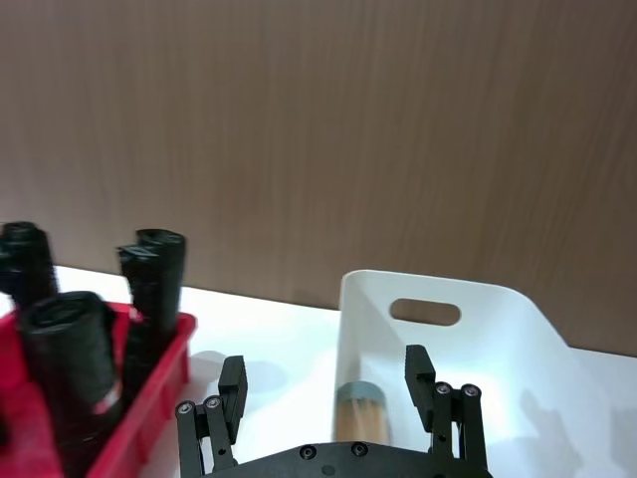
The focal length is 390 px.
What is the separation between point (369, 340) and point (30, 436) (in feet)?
1.081

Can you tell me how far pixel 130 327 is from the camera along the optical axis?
35.5cm

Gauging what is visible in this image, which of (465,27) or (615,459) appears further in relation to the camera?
(465,27)

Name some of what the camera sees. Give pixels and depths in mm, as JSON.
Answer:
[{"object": "cotton swab jar", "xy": [360, 403], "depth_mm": 349}]

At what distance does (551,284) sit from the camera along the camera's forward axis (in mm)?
485

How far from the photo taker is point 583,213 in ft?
1.460

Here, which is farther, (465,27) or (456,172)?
(456,172)

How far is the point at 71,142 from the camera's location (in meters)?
0.518

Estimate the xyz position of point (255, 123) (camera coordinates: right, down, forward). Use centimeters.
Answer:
(-7.4, -13.8, 46.9)

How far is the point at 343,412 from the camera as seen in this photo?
344 millimetres

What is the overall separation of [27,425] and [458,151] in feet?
1.651

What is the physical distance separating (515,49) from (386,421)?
1.260ft

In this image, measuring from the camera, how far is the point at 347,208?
0.492m

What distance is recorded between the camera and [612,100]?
1.302ft

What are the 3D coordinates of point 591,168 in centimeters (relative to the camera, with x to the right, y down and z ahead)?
(30.1, -7.7, 42.5)

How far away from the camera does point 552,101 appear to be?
0.406 metres

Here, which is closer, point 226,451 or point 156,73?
point 226,451

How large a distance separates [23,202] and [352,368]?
526 millimetres
